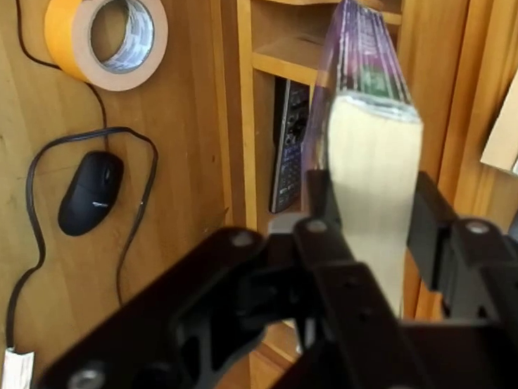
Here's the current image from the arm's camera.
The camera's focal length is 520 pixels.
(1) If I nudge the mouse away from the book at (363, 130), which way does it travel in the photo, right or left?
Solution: left
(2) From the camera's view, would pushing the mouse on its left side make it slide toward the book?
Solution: yes
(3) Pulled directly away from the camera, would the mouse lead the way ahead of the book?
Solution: yes
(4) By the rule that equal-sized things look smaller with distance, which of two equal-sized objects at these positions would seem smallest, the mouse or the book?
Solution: the mouse
